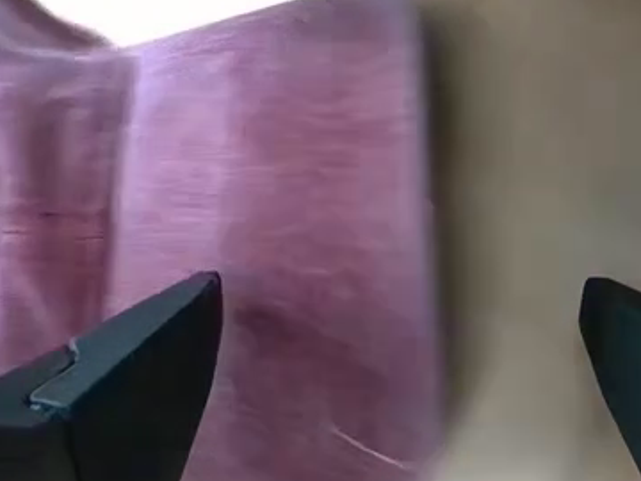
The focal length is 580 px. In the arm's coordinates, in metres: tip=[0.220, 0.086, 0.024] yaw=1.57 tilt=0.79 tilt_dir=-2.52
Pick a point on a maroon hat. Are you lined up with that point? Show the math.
Maroon hat: pixel (200, 202)
Spot straight below the gripper: (466, 315)
Error right in the image ≈ -0.045 m
Error up in the image ≈ 0.023 m
Image right, in the arm's axes = (cos(yaw), sin(yaw)) = (cos(1.57), sin(1.57)) = (0.001, 1.000)
Image up, in the arm's axes = (-sin(yaw), cos(yaw)) = (-1.000, 0.001)
Move = error right * image right + error up * image up = -0.045 * (0.001, 1.000) + 0.023 * (-1.000, 0.001) = (-0.023, -0.045) m
Target = tip + move = (0.220, 0.086) + (-0.023, -0.045) = (0.197, 0.041) m
Distance to move = sqrt((-0.023)^2 + (-0.045)^2) = 0.051 m
Lined up (within 0.02 m)? 0.051 >= 0.02, so no
